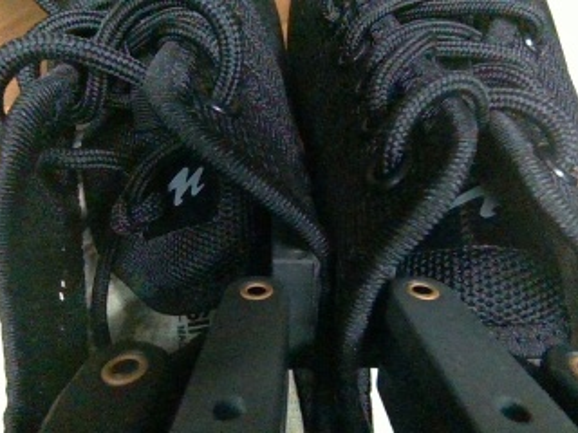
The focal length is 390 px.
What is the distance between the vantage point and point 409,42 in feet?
0.296

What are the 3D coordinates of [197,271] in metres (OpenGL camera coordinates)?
(-0.021, -0.013, -0.092)

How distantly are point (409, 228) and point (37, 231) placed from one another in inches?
3.13

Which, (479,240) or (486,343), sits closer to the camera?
(486,343)

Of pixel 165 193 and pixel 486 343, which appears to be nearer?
pixel 486 343

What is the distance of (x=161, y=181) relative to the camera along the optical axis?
9.7 cm

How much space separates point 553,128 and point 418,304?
4.9cm

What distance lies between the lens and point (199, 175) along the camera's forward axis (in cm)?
9.4

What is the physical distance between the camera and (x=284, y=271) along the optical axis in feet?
0.275

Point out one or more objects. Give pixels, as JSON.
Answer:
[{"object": "black shoes", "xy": [439, 136]}]

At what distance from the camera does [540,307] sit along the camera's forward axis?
0.082 m

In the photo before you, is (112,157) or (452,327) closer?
(452,327)

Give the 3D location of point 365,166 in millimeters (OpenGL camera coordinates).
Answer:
(17, 11, -85)

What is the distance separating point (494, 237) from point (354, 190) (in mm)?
32

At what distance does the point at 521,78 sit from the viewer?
0.088 m

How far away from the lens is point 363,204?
0.084 meters

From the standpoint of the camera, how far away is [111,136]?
97 mm
